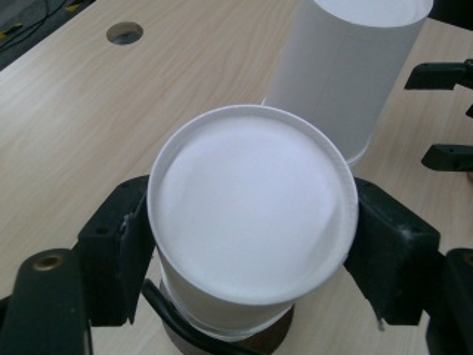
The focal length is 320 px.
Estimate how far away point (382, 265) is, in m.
0.075
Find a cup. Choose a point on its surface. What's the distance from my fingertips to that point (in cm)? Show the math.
Where the fingertips would meet: pixel (242, 196), depth: about 11.2 cm
Cup: pixel (253, 203), depth: about 8.2 cm
Forward = object depth - fingertip depth = 8.2 - 11.2 = -3.0 cm
Right of the fingertips: about 0.0 cm
Down from the fingertips: about 0.0 cm
Total distance = sqrt(forward^2 + right^2 + down^2) = sqrt((-3.0)^2 + 0.0^2 + 0.0^2) = 3.0 cm
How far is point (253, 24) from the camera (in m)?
0.437
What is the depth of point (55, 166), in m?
0.326
